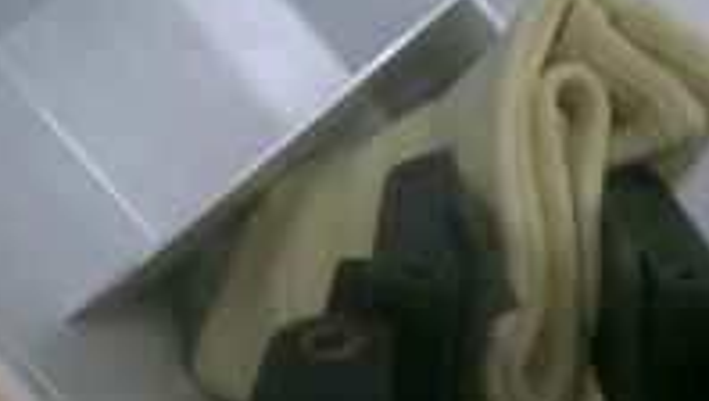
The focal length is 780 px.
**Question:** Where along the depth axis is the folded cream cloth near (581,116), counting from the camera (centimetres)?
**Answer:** approx. 9 centimetres

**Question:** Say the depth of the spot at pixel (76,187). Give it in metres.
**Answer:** approx. 0.16 metres

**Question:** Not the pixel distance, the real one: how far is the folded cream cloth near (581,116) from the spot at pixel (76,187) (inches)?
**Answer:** approx. 4 inches

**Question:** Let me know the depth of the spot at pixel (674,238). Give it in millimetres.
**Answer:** approx. 78 millimetres

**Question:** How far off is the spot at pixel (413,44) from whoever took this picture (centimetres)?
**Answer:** approx. 12 centimetres

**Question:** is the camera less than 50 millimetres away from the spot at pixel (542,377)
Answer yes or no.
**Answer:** no

